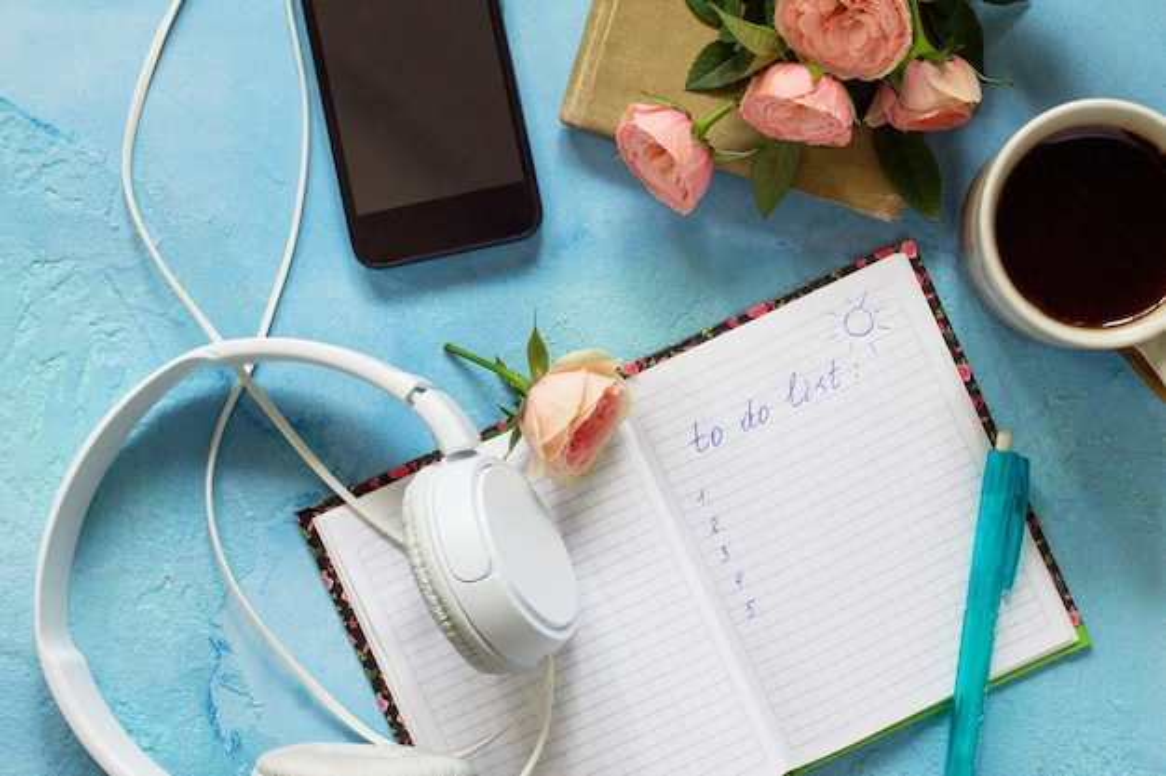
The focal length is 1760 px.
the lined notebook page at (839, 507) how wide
10.6 centimetres.
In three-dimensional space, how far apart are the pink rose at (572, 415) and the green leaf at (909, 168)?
14.5 centimetres.
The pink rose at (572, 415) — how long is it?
4.6 centimetres.
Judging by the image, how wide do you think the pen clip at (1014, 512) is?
0.6 centimetres.
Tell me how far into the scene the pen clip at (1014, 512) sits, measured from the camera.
60.2 centimetres.
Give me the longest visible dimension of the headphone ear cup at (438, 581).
6.2 centimetres.
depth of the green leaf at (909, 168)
59.7 centimetres.
